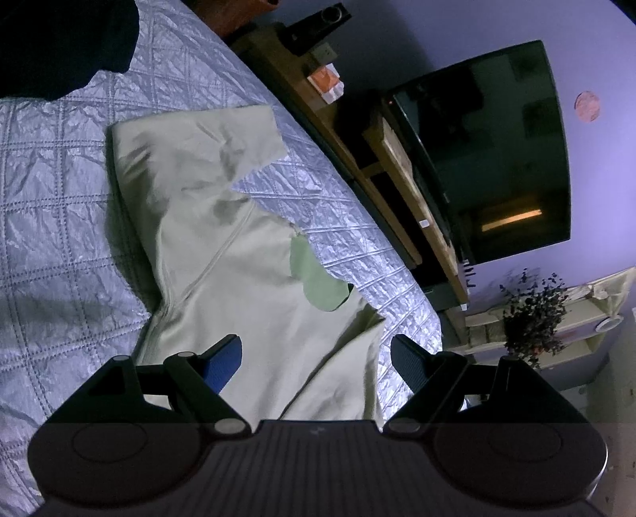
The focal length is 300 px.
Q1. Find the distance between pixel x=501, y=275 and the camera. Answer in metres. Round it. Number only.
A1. 2.01

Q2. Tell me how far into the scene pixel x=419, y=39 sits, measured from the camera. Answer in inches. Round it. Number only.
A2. 35

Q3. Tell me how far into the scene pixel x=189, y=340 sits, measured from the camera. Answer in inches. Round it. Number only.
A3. 8

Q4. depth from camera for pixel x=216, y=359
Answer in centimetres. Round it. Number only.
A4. 11

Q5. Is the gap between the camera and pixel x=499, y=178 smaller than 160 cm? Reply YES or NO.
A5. YES

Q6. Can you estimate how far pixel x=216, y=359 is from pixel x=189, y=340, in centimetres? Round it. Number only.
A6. 12

